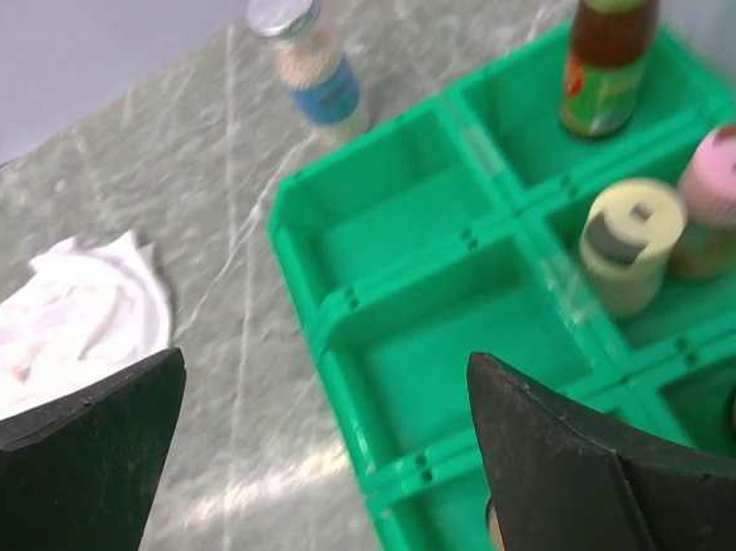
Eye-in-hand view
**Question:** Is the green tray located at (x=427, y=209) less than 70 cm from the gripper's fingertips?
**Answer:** Yes.

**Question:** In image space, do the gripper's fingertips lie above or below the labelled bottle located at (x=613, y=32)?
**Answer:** Below.

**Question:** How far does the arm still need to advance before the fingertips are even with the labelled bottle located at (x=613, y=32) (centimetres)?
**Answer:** 24.3 cm.

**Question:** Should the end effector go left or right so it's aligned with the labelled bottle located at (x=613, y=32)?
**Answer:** Right.

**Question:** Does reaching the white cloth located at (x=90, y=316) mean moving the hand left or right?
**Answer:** Left.

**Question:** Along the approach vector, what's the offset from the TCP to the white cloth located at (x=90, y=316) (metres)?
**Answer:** 0.220 m.

